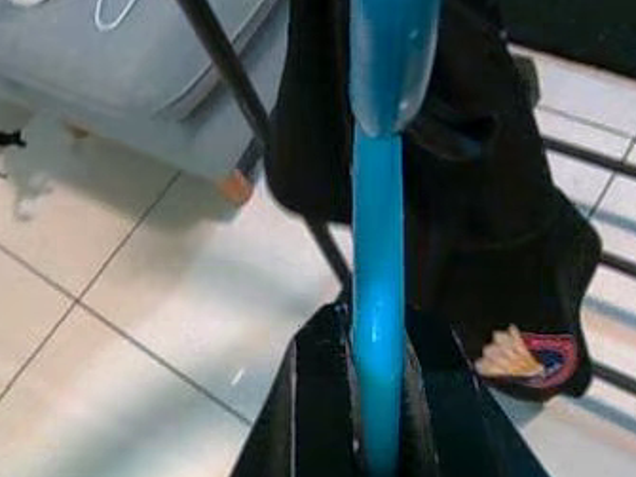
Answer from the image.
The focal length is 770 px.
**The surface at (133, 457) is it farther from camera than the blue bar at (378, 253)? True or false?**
true

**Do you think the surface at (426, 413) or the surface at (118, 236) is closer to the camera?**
the surface at (426, 413)

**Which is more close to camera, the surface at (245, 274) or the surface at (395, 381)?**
the surface at (395, 381)

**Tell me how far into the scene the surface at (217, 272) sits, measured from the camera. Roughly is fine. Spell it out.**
one thousand sixty-five millimetres

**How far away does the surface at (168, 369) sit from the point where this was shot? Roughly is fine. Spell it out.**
one thousand twenty-four millimetres

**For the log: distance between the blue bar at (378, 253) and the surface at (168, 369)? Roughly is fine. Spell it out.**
nine hundred eighty-two millimetres

